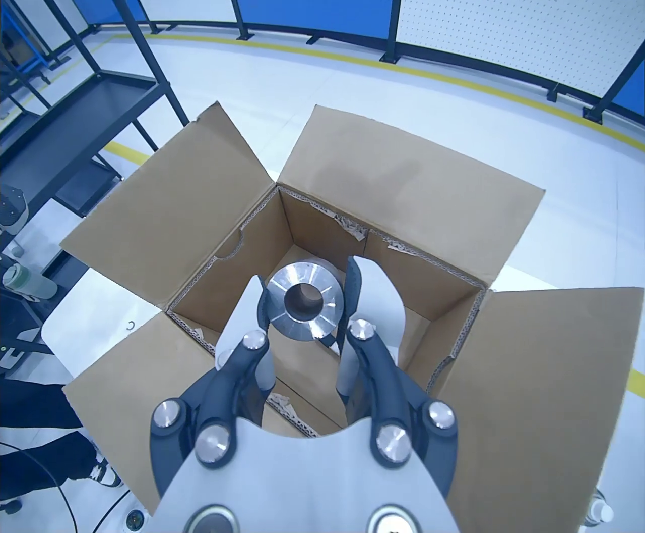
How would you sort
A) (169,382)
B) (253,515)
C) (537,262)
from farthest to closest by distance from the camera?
1. (537,262)
2. (169,382)
3. (253,515)

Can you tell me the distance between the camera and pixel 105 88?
27.19 inches

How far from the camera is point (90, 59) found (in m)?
0.706

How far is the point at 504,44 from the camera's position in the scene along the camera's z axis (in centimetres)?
136.5

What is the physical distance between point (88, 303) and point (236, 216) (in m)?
0.420

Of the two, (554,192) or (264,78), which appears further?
(264,78)

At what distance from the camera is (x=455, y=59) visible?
159.1 centimetres

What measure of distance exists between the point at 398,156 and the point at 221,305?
1.096 ft

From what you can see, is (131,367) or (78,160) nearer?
(131,367)

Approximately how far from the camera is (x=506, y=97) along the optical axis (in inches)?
59.31

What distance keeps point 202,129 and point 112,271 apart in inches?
7.34

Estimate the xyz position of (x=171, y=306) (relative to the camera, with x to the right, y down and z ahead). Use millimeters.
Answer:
(-172, 47, 303)

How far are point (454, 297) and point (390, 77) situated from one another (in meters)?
2.109

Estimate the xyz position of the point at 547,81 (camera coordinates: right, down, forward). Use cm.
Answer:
(157.0, -124.0, 136.6)

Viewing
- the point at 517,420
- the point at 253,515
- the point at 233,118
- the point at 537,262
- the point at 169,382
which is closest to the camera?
the point at 253,515

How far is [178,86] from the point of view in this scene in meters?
2.016

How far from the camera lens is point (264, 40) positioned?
2.179m

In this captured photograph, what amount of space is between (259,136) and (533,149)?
5.652 feet

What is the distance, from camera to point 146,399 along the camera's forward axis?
0.767 feet

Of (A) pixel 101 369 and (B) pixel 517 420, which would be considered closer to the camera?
(B) pixel 517 420

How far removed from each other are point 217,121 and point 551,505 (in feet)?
1.408

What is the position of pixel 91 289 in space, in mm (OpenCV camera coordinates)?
(-467, 42, 514)

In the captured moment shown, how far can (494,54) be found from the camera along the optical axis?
4.715ft
